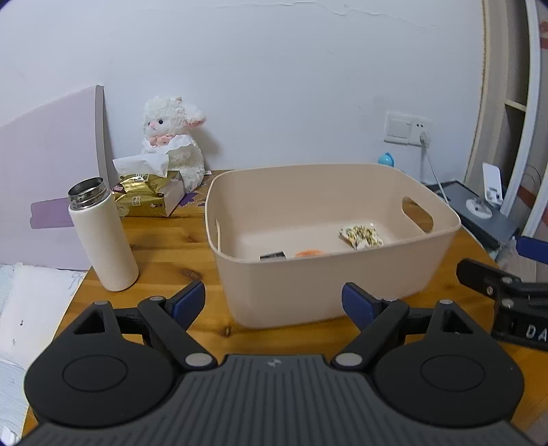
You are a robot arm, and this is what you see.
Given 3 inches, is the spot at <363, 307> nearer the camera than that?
nope
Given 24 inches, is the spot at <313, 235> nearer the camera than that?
yep
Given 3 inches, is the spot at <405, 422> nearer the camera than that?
yep
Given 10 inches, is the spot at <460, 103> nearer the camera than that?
nope
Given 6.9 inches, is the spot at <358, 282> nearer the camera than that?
nope
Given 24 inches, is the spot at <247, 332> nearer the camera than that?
yep
